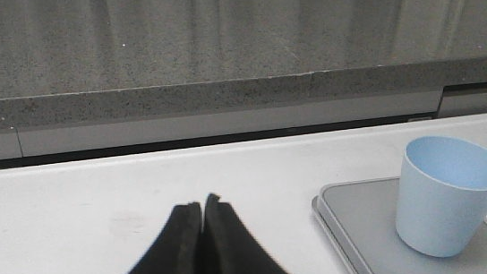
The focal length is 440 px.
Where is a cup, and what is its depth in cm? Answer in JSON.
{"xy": [442, 197], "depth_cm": 33.5}
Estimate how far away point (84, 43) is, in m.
0.662
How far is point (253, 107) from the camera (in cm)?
57.6
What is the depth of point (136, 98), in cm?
53.3
